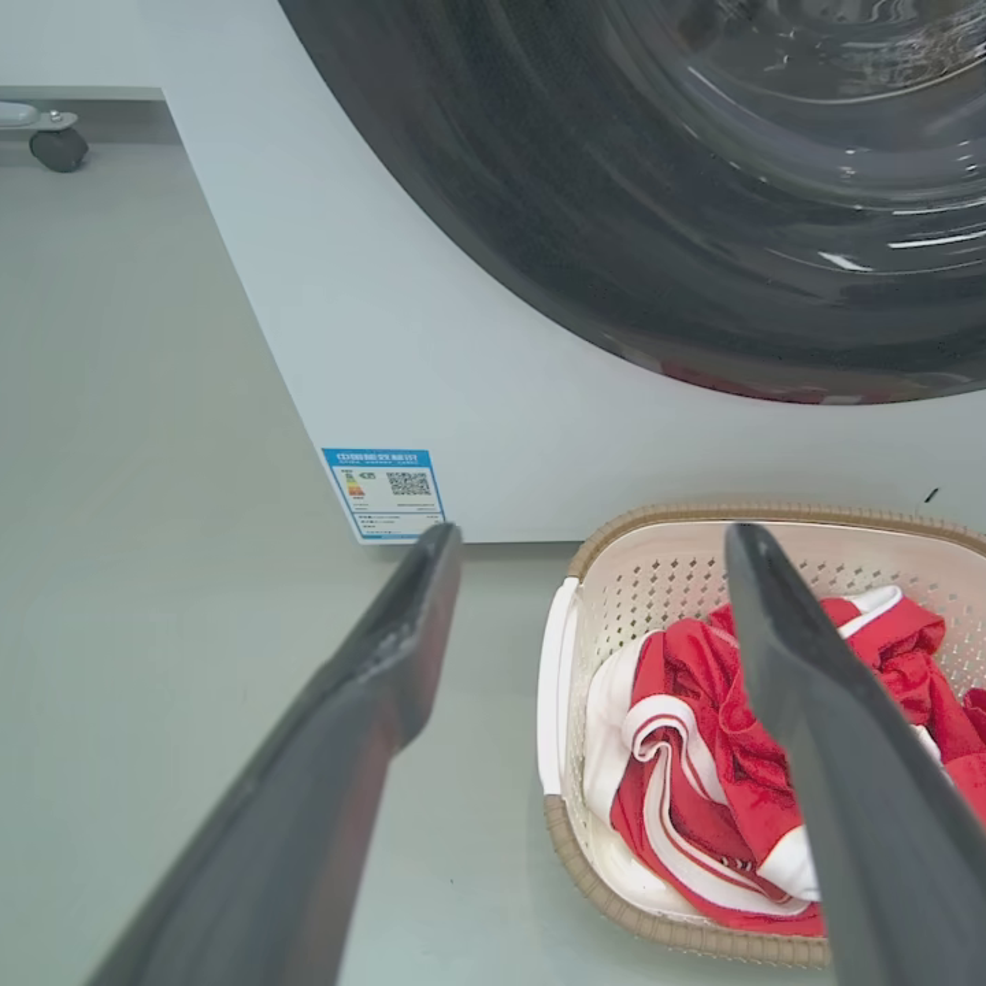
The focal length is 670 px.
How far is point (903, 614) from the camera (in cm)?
44.9
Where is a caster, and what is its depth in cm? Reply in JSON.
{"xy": [55, 145], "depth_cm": 90.7}
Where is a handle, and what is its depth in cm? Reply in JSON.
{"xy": [560, 625], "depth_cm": 36.7}
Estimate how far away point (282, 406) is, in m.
0.66
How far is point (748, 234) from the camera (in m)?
0.31
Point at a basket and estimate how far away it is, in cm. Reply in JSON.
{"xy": [645, 579], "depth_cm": 45.5}
